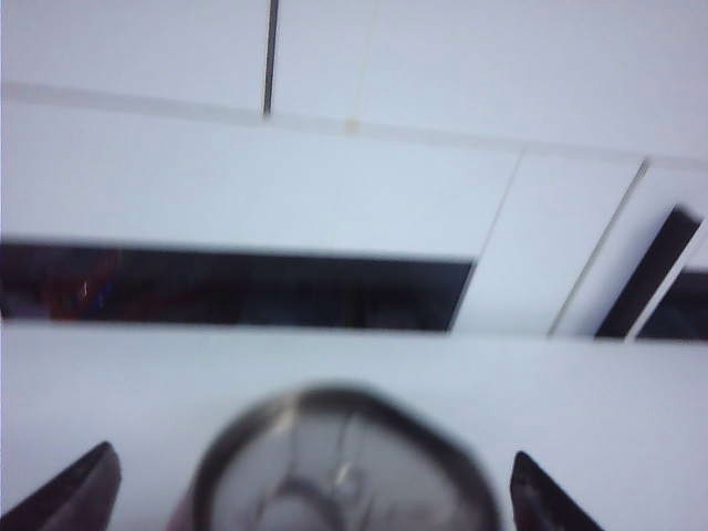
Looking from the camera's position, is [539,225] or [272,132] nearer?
[272,132]

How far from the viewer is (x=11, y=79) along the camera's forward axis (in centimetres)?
19.8

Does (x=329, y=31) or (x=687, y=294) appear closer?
(x=329, y=31)

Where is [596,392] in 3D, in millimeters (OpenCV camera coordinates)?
(134, 73, 287)

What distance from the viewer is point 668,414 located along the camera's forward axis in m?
0.283

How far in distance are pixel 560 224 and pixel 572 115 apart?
2.52 inches

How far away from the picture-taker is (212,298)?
27.7 cm

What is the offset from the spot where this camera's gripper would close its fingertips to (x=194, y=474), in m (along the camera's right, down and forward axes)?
(-0.059, 0.049, 0.111)

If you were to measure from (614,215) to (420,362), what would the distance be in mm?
136

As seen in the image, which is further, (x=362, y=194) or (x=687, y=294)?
(x=687, y=294)

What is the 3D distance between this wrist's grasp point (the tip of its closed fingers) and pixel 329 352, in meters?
0.180

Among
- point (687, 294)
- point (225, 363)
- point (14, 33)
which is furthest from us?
point (687, 294)

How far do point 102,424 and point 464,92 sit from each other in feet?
0.705

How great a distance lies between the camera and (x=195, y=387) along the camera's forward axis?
241 millimetres

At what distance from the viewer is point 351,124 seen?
22.7 cm

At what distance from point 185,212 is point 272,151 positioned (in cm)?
5.4

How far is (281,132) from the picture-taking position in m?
0.225

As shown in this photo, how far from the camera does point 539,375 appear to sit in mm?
291

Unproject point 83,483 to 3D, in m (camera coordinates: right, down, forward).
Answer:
(-0.045, 0.036, 0.083)

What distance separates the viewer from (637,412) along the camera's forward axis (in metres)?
0.279

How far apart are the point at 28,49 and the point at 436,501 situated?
245mm

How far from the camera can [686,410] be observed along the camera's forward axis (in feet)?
0.941

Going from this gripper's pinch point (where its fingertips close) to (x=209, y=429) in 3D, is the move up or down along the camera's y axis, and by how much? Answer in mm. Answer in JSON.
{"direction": "down", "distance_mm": 36}

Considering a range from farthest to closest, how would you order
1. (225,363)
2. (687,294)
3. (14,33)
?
(687,294), (225,363), (14,33)

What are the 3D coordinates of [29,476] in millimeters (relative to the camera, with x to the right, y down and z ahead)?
(-128, 82, 194)

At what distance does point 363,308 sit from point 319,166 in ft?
0.318

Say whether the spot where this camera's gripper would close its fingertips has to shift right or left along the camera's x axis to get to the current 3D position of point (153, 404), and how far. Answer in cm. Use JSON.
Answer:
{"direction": "left", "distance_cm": 8.5}
